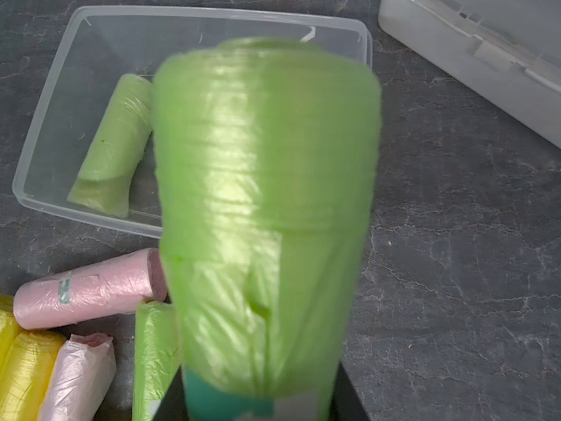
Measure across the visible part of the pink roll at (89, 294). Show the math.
Physical size ≈ 4.5 cm
Opposite edges: (81, 268), (96, 317)
Size in pixels = √((96 − 81)² + (317 − 268)²) = 51 px
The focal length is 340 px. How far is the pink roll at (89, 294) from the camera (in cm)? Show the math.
Depth = focal length × physical size / size in pixels = 340 × 4.5 / 51 = 30.0 cm
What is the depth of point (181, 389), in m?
0.08
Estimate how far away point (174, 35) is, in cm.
35.2
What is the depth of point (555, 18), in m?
0.25
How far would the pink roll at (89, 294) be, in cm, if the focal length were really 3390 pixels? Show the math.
Depth = focal length × physical size / size in pixels = 3390 × 4.5 / 51 = 299.1 cm
